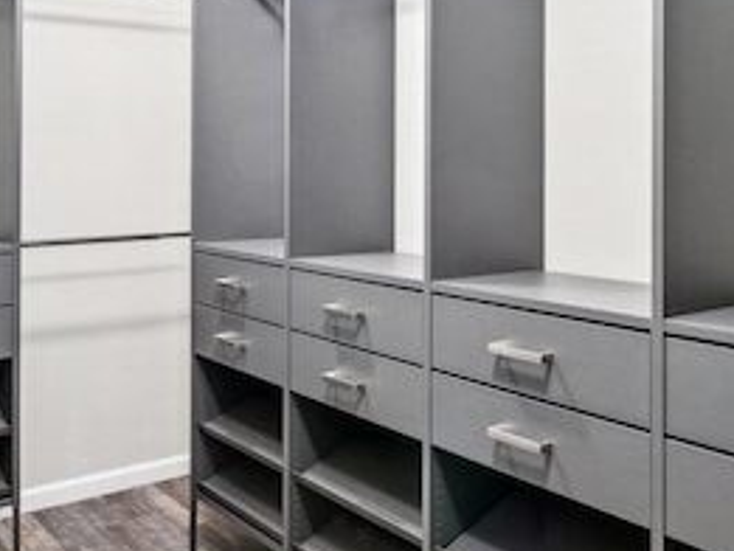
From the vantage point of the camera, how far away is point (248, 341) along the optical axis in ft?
8.41

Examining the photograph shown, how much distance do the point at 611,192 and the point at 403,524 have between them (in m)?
0.92

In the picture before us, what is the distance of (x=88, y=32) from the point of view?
306 cm

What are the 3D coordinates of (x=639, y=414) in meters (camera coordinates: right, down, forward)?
(0.46, 0.23, 1.58)

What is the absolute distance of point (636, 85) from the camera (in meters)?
2.01

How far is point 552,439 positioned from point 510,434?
0.09 metres

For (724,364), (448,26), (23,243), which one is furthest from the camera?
(23,243)

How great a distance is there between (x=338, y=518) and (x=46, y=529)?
114cm

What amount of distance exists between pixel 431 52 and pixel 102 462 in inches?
86.8

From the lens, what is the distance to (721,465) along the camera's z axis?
147 cm

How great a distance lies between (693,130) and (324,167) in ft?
3.55

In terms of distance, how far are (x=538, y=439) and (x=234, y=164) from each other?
1.47 m

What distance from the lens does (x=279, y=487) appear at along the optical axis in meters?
2.76

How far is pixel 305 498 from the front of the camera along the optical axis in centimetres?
248

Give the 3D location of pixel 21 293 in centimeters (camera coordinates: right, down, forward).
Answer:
(-119, 6, 290)

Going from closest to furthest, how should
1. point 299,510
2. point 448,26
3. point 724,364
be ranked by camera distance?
point 724,364
point 448,26
point 299,510

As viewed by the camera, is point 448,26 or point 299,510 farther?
point 299,510

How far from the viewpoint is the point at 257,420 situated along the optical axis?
2.82 m

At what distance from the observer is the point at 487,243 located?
2.06 metres

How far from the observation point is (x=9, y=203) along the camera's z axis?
265 cm

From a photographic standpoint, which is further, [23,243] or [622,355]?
[23,243]

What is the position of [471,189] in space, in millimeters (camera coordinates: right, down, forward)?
(236, -205, 2009)
